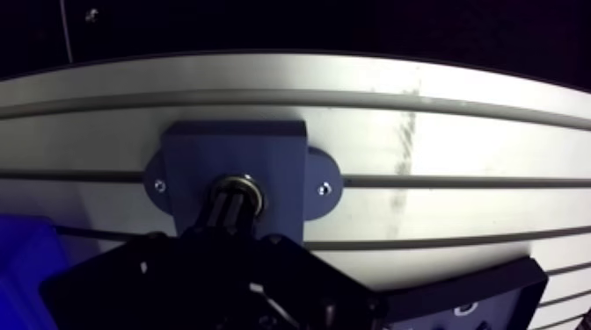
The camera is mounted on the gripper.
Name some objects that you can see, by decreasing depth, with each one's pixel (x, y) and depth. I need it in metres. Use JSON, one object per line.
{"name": "blue plastic bin", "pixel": [31, 250], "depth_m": 0.186}
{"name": "dark blue mounting block", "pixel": [299, 182], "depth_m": 0.176}
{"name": "metal ring", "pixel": [247, 182], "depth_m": 0.173}

